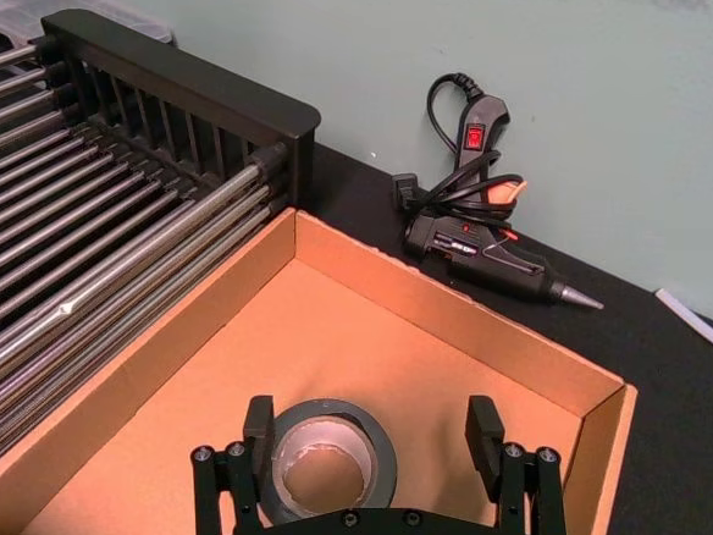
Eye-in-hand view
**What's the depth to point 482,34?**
Approximately 0.271 m.

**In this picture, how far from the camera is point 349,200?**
Approximately 0.351 m.

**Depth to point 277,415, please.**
Approximately 0.239 m.

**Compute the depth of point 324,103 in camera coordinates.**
Approximately 0.364 m.

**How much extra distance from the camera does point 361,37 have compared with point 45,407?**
Approximately 0.119 m.

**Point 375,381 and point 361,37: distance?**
Approximately 0.218 m.

